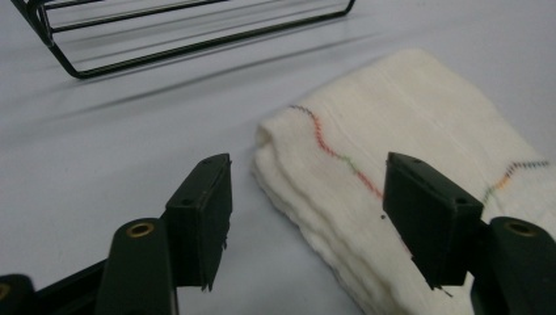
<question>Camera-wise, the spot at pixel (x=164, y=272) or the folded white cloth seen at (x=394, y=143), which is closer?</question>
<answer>spot at pixel (x=164, y=272)</answer>
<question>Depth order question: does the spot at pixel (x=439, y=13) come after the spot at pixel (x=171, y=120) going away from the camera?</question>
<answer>Yes</answer>
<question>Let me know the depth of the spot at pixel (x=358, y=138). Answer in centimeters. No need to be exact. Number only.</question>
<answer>16</answer>
